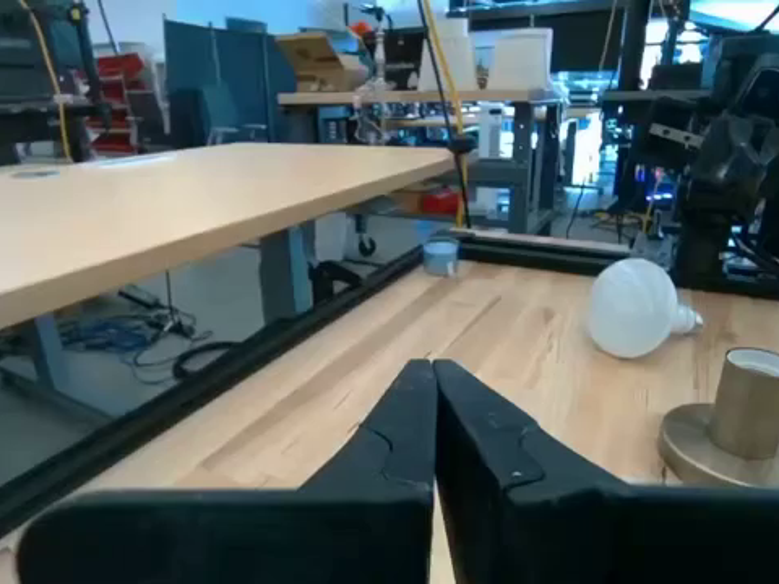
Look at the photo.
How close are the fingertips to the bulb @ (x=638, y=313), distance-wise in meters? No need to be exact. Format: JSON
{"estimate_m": 0.44}
